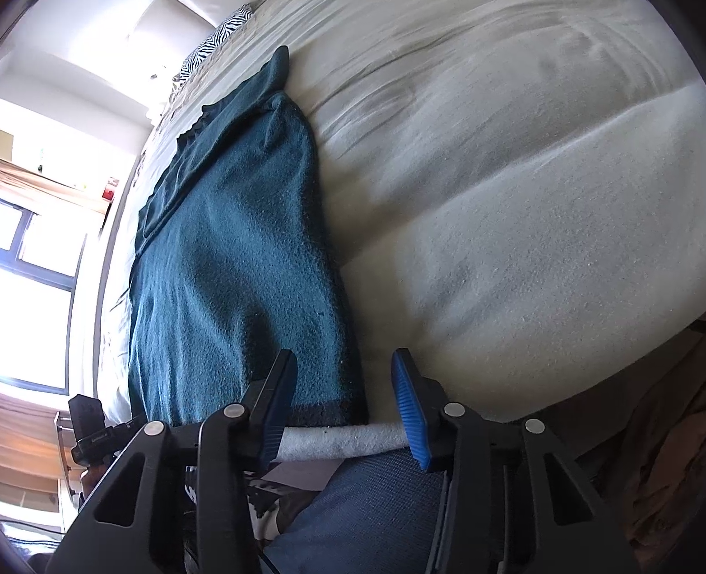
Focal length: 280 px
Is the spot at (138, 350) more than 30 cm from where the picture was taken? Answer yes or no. Yes.
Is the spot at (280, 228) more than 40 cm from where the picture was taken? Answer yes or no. No.
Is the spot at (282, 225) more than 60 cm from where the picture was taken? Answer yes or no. No.
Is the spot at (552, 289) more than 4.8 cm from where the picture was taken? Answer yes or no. Yes.
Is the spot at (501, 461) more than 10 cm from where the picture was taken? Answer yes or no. No.
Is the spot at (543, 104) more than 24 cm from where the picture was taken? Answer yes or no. No.
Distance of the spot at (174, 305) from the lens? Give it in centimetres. ~31.9 cm.
